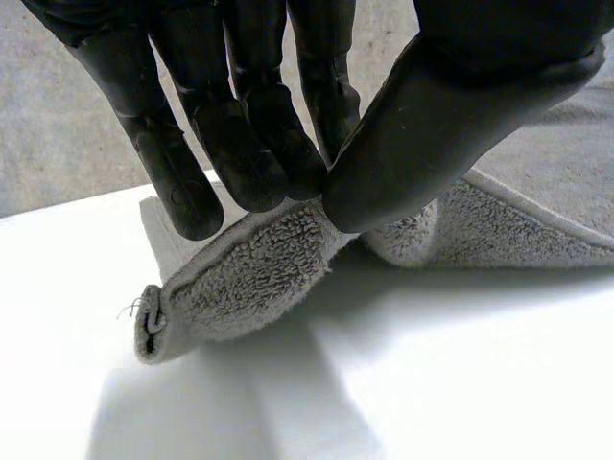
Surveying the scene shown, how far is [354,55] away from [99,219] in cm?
48.0

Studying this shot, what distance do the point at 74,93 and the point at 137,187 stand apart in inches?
5.96

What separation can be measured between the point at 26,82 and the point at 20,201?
0.166 meters

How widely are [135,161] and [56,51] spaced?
0.557 feet

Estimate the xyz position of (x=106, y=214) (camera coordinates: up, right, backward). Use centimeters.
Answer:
(2.5, -26.7, -49.5)

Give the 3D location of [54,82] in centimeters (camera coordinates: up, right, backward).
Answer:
(20.5, -34.5, -50.8)

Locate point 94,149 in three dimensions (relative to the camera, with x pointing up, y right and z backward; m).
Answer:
(0.124, -0.315, -0.551)

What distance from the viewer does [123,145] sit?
22.15 inches

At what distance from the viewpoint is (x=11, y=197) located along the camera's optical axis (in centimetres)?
53.4

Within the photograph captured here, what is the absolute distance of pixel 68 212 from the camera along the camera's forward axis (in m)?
0.522

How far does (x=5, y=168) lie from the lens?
521 mm

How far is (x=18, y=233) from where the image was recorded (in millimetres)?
468

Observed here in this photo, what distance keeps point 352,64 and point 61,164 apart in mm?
486

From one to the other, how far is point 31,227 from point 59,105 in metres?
0.174

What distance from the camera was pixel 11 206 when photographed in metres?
0.536

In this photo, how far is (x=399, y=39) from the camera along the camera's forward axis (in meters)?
0.663

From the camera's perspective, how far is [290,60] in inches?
23.88

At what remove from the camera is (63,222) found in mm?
486
